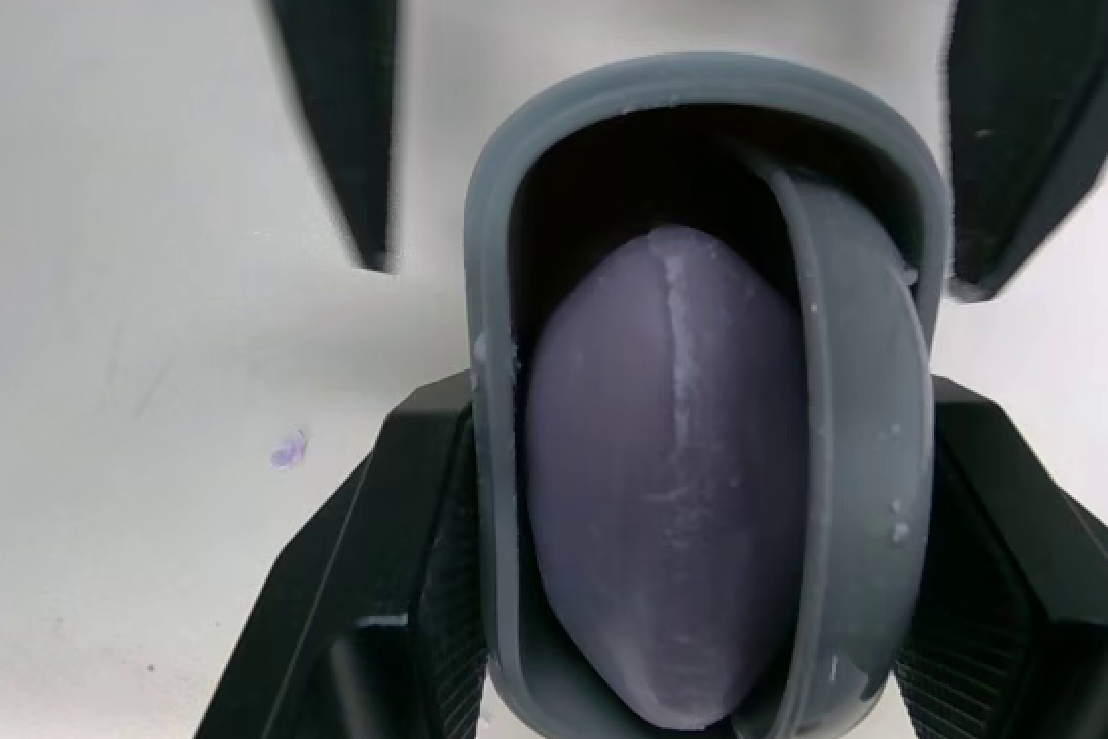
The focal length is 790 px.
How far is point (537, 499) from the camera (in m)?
0.067
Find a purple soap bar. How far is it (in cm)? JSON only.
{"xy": [667, 400], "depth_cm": 5.7}
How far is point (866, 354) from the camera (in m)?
0.058
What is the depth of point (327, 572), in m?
0.061
